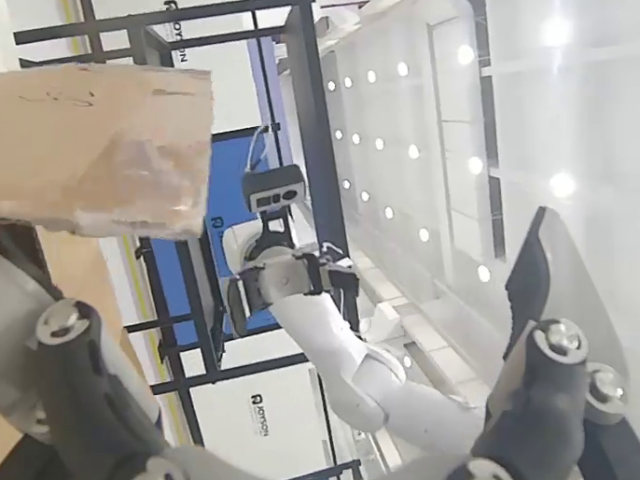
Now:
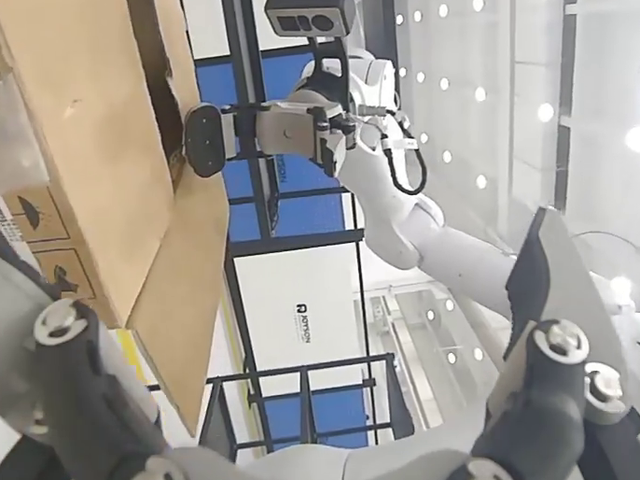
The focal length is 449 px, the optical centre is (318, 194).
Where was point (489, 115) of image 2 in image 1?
[424, 170]
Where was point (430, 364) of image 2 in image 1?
[396, 431]
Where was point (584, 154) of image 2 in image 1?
[517, 204]
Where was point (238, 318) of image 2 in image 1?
[190, 415]
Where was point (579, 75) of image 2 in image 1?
[503, 131]
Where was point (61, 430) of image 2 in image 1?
on the gripper
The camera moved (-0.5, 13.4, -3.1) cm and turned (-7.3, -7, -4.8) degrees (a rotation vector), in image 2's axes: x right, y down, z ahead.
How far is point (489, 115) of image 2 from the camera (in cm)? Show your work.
Match in image 1: (424, 170)
Lens distortion: small
Corrected for the turn = (424, 170) rotated by (7.3, 7, 4.8) degrees = (490, 122)
Parallax in y = 122 - 115 = 7 px, too small to triangulate
Depth by eye: about 572.5 cm
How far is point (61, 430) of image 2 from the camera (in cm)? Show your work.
Match in image 1: it moves with the camera, so can't triangulate
Depth by eye: about 6.7 cm
